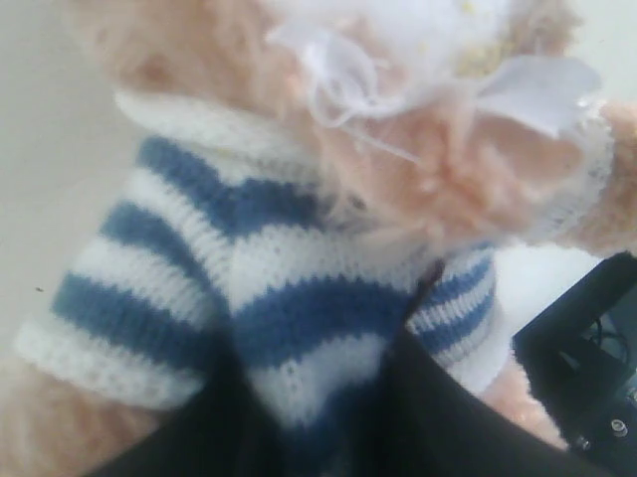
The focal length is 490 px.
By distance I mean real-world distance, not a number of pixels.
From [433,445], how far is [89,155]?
15.5 centimetres

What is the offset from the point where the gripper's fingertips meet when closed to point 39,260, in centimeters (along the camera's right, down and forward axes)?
(-10.1, -1.6, 5.7)

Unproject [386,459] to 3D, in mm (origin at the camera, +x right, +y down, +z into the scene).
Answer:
(9, 30, 61)

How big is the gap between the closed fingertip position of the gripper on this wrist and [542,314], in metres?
0.286

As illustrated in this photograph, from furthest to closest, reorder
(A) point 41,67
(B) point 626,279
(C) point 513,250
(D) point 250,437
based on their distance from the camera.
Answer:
1. (B) point 626,279
2. (C) point 513,250
3. (A) point 41,67
4. (D) point 250,437

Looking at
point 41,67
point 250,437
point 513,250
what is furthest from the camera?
point 513,250

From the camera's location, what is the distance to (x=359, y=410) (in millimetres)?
74

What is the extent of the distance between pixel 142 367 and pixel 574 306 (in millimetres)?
382

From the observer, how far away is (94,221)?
0.181m

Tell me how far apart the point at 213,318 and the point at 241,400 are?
0.013 m

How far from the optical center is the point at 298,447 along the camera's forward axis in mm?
66

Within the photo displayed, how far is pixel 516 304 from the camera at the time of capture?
0.304 m

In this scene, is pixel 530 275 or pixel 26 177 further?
pixel 530 275

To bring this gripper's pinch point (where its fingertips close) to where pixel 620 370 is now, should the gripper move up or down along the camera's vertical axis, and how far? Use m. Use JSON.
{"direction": "down", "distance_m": 0.074}

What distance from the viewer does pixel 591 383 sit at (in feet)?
1.129

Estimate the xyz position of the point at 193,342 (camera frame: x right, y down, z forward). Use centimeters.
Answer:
(-1.9, 1.9, 7.5)

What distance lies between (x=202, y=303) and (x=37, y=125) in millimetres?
124

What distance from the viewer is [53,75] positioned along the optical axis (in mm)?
162

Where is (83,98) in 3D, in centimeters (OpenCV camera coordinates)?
(-7.9, -4.0, 16.7)

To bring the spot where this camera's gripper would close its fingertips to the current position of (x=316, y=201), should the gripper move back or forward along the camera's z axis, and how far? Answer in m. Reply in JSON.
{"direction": "back", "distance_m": 0.040}

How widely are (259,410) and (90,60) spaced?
139 millimetres

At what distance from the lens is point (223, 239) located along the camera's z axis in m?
0.077

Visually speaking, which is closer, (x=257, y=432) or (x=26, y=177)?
(x=257, y=432)

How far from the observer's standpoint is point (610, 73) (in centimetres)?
27.7

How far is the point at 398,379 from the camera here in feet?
0.253

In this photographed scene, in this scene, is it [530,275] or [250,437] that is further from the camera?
[530,275]

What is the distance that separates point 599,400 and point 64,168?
1.156 feet
